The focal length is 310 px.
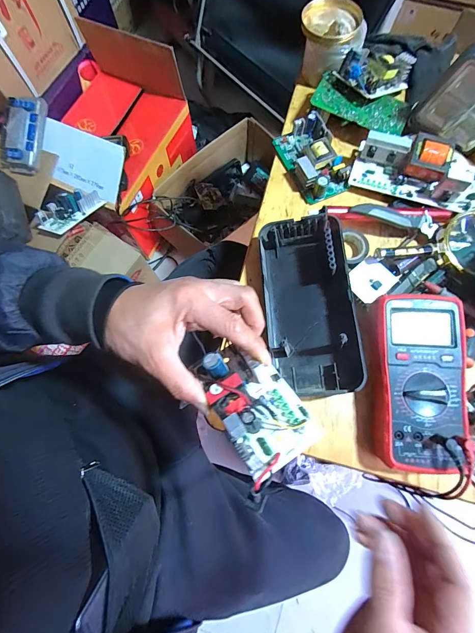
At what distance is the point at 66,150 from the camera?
0.735 meters

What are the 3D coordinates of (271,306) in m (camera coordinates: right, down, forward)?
(0.042, -0.013, 0.384)

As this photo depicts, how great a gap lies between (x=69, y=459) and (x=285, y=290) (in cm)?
31.2

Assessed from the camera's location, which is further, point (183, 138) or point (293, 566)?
point (183, 138)

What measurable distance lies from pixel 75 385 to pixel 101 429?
0.068 metres

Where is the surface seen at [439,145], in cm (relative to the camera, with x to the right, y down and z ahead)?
(25.6, -21.8, 39.0)

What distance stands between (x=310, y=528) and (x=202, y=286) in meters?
0.480

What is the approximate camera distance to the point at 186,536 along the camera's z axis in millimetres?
448

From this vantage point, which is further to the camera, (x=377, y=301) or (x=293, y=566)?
(x=293, y=566)

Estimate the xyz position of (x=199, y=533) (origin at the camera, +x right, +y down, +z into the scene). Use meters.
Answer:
(-0.055, 0.316, 0.455)

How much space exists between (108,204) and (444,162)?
26.85 inches

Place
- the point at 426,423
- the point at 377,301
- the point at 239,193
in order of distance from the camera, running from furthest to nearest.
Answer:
the point at 239,193 > the point at 377,301 > the point at 426,423

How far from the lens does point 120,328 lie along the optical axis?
25.0cm

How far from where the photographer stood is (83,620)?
0.267 m

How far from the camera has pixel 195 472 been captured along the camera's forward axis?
462 millimetres

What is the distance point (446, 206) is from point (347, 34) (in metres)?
0.273

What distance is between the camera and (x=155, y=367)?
0.247 meters

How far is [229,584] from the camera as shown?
1.481 feet

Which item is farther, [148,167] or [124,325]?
[148,167]

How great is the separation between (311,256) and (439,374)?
195mm

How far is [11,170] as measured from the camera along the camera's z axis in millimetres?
746

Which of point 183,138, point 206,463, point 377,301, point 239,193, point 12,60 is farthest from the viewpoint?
point 239,193

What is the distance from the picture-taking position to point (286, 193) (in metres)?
0.444
